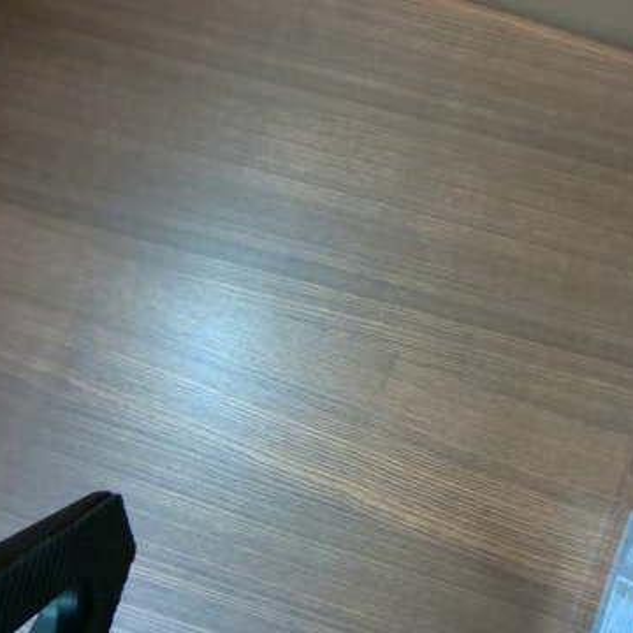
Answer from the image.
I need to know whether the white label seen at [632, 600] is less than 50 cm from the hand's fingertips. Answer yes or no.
yes
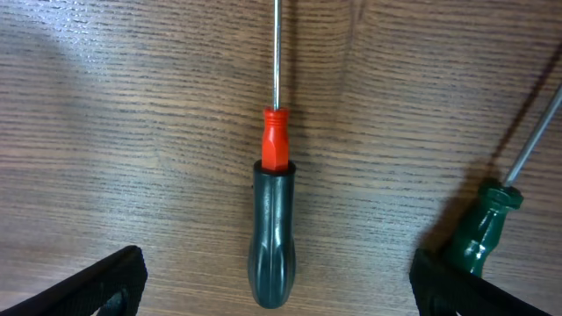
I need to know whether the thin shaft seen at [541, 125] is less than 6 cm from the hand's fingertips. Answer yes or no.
no
